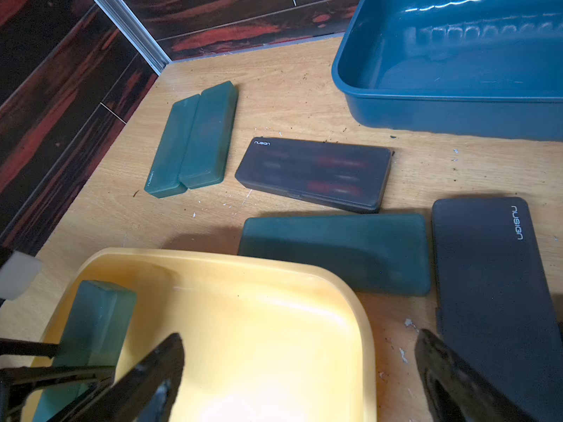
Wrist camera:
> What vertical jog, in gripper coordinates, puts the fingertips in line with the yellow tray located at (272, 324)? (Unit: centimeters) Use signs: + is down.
12.4
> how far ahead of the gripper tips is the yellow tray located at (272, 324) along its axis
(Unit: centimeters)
11.0
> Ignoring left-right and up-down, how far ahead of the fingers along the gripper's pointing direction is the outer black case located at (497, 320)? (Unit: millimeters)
58
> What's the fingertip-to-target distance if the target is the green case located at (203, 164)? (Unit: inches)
12.8
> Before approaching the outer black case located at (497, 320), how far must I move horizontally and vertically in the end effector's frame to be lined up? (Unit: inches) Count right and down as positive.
(5.6, 2.1)
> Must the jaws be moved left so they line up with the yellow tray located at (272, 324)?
yes
